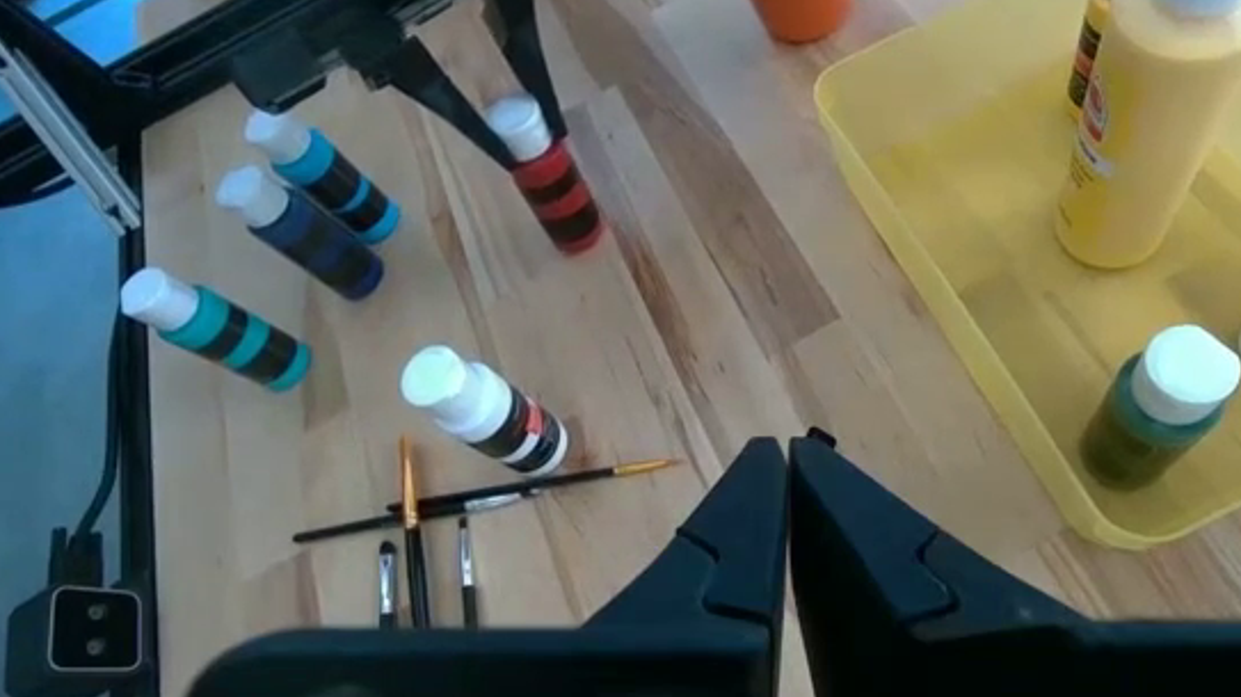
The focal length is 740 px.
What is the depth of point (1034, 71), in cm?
41.0
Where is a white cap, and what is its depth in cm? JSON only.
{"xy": [1189, 369], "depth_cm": 22.8}
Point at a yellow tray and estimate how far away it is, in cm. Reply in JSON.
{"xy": [949, 129], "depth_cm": 41.0}
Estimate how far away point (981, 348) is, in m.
0.297
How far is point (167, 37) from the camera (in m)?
0.608
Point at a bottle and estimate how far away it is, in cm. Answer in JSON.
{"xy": [1194, 7], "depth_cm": 23.2}
